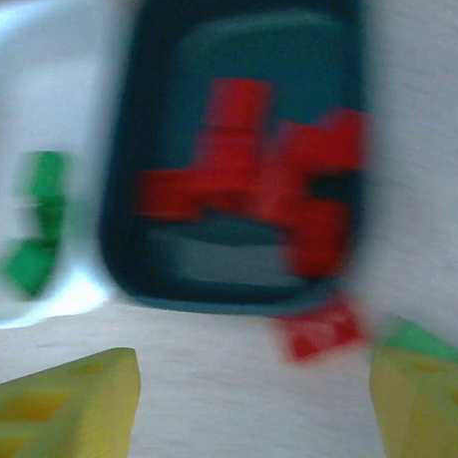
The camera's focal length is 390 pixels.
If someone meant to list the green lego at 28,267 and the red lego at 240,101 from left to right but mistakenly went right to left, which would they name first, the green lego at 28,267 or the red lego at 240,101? the red lego
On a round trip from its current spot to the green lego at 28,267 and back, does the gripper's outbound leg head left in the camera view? yes
